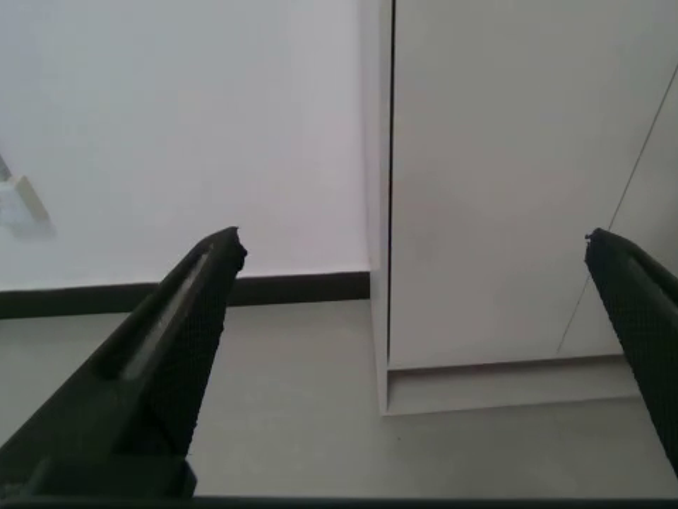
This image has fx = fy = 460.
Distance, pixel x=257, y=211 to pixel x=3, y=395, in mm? 469 millimetres
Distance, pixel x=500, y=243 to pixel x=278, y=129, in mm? 340 millimetres
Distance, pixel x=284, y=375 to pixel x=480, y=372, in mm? 302 millimetres
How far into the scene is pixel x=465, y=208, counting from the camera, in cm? 41.9 centimetres
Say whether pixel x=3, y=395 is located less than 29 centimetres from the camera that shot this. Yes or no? no
